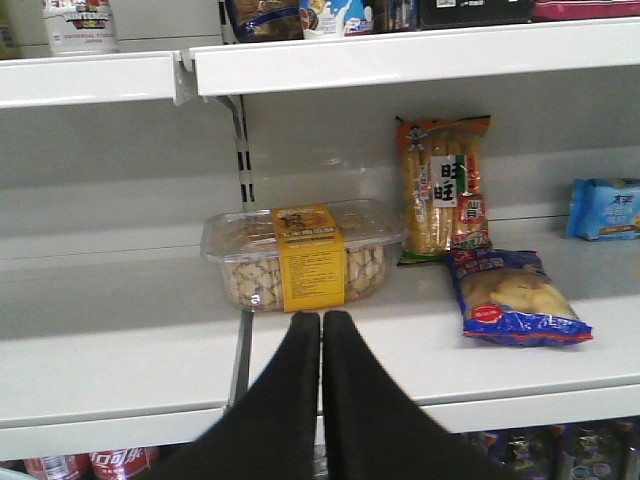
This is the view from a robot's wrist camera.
[request] Estimate how far point (299,245) lies from point (426,312) in the physical scene. In centimetres, please. Write numbers in words.
[reply] Seventeen centimetres.
[request] Estimate how far point (459,242) lies from point (608,101) in the physical scene. In centimetres, please. Write numbers in words.
[reply] Thirty-one centimetres.
[request] Estimate how far point (540,132) lies from point (515,126) in the physical scene. In centimetres, please. Write numbers in words.
[reply] Four centimetres.
[request] How far into the scene is point (146,30), counting from the camera, in centimetres? Write numbers in words.
[reply] Sixty-six centimetres.
[request] Tell me the distance from the viewpoint to point (459,242). In centimetres, please. Write numbers in words.
[reply] Sixty-eight centimetres.
[request] Range to point (426,312), in centimetres? Write numbers in words.
[reply] Fifty-six centimetres.
[request] Are the camera and point (540,132) more than 50 centimetres apart? True or false?
[reply] True.
[request] Tell me the distance from the camera to point (608,101). In centimetres, please. Write numbers in words.
[reply] Seventy-three centimetres.
